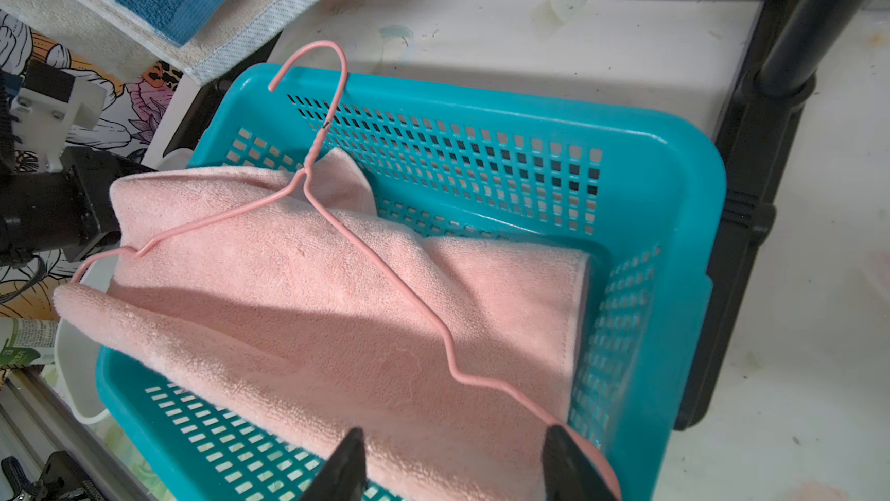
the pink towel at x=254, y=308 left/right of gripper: left
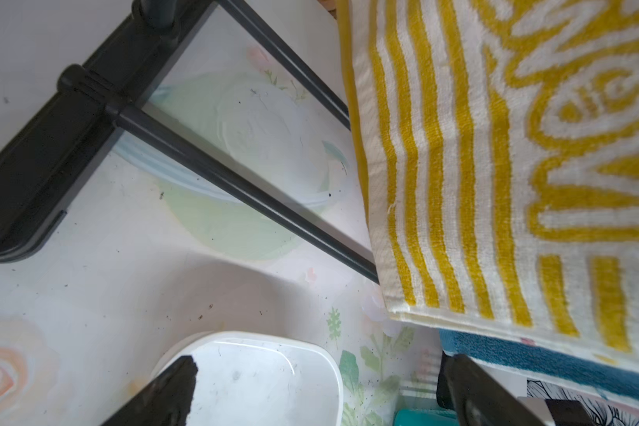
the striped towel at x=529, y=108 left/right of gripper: right
